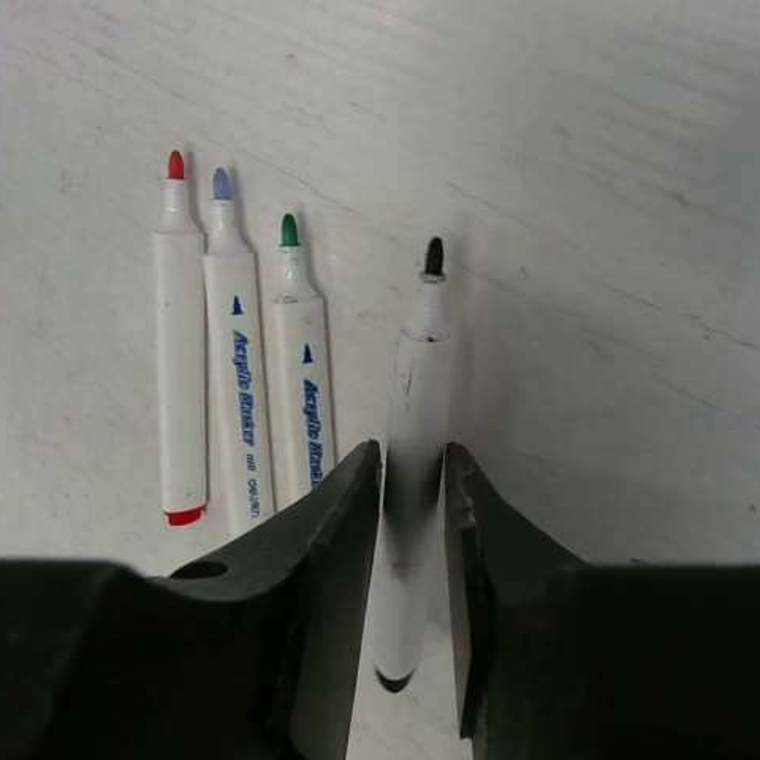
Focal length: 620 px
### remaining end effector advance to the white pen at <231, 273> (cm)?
4.1 cm

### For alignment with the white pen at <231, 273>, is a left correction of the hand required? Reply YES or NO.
YES

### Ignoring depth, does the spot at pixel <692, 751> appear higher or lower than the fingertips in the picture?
lower

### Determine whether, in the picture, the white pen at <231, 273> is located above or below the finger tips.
above

